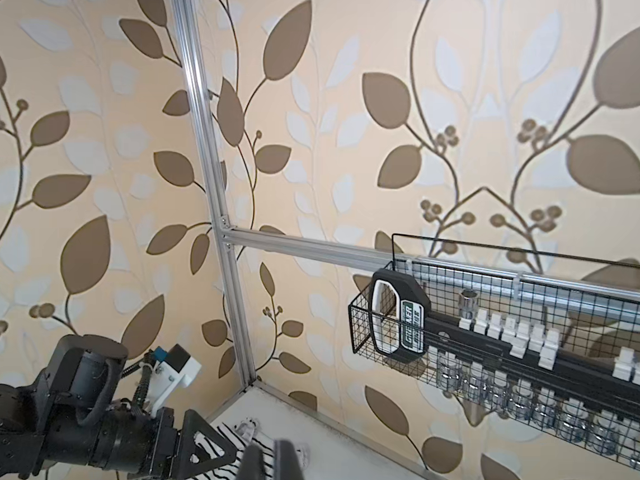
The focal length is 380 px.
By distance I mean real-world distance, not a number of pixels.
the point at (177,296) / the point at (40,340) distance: 30.5 cm
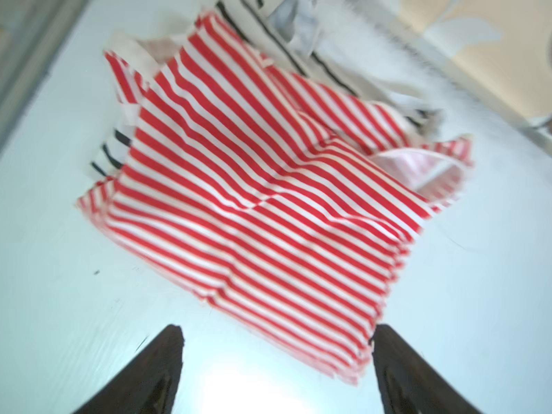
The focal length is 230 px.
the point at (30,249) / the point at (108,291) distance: 6.2 cm
